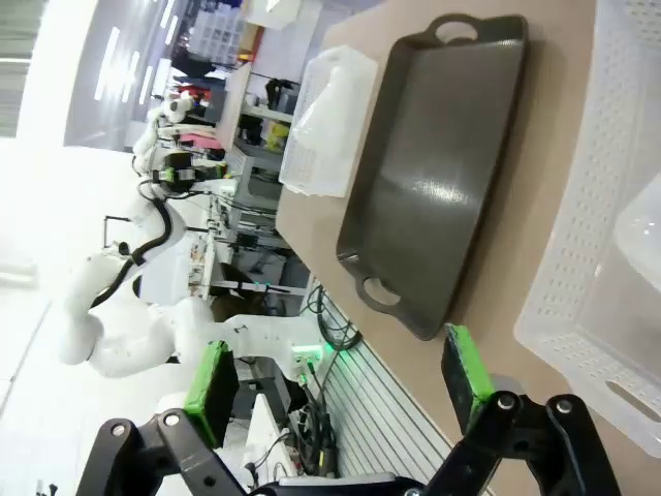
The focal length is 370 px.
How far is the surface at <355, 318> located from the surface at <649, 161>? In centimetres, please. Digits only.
48
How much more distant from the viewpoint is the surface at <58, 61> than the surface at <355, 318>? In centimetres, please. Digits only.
253
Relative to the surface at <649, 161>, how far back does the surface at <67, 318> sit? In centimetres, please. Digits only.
53
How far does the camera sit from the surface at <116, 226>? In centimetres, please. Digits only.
257
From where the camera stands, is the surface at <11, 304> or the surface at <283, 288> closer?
surface at <283, 288>
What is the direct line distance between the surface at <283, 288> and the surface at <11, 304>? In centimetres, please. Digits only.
354
